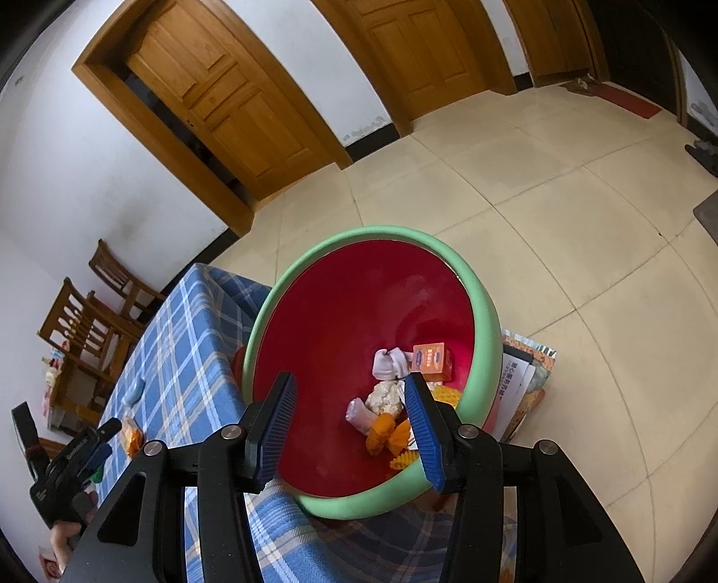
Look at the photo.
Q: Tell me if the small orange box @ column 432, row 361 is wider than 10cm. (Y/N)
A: N
